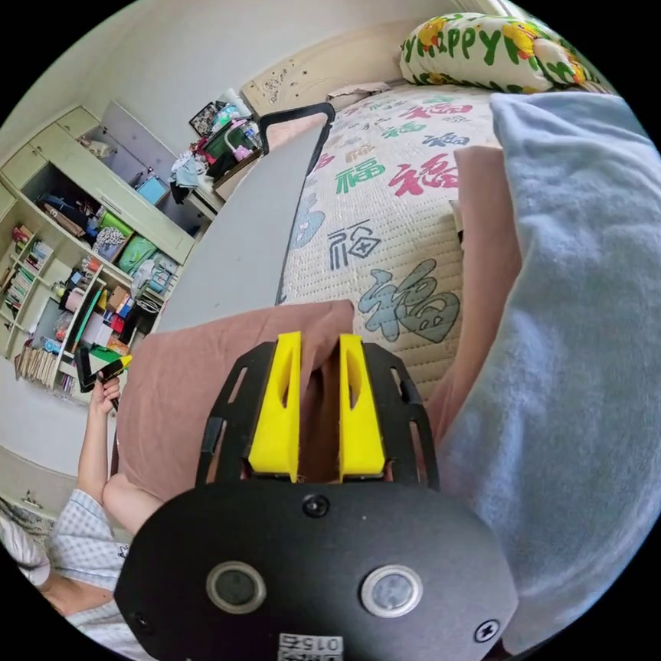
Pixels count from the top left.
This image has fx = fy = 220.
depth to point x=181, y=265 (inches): 83.0
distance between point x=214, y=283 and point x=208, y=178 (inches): 79.7
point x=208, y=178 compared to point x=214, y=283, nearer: point x=214, y=283
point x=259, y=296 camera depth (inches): 11.2
